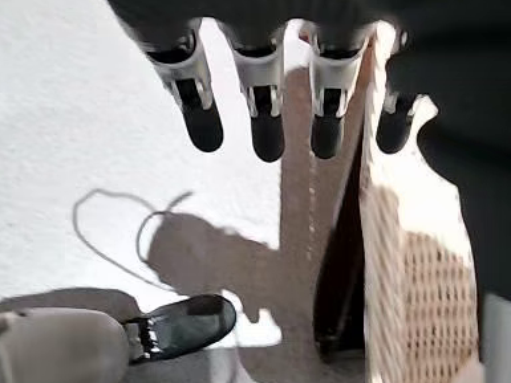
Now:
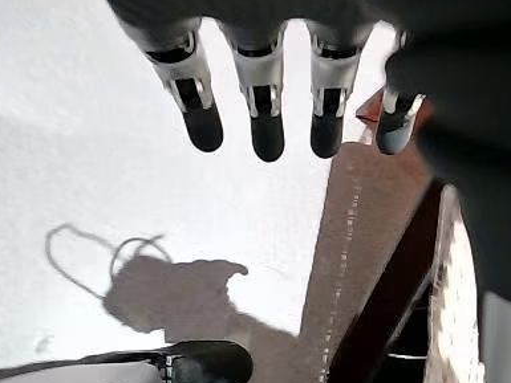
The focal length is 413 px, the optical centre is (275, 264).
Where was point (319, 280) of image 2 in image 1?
[290, 218]
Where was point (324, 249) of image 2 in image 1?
[290, 186]
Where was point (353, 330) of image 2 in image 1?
[328, 259]
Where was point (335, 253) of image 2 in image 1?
[301, 188]
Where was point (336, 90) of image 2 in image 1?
on the gripper
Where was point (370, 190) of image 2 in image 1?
hidden
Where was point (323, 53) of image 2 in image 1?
on the gripper
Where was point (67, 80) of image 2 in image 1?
out of view
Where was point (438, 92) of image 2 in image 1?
on the gripper
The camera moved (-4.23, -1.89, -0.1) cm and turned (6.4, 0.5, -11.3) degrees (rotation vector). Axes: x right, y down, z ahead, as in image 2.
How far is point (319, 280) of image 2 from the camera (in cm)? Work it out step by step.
Match in image 1: (290, 218)
Lens distortion: small
With the camera's turn undone = (290, 218) rotated by (-6.4, -0.5, 11.3) degrees = (290, 267)
Parallax in x = 290 - 319 = -29 px
Pixels from centre = 290 - 275 = 15 px
Depth = (focal length * move right - pixels from centre * move ahead) / parallax = (413 * (-4.23) - 15 * (-0.1)) / (-29) = (-1746.99 - (-1.5)) / (-29) = -1745.49 / (-29) = 60.2 cm
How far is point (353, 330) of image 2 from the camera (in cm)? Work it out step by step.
Match in image 1: (328, 259)
Lens distortion: small
With the camera's turn undone = (328, 259) rotated by (-6.4, -0.5, 11.3) degrees = (320, 315)
Parallax in x = 320 - 353 = -33 px
Pixels from centre = 320 - 275 = 45 px
Depth = (focal length * move right - pixels from centre * move ahead) / parallax = (413 * (-4.23) - 45 * (-0.1)) / (-33) = (-1746.99 - (-4.5)) / (-33) = -1742.49 / (-33) = 52.8 cm
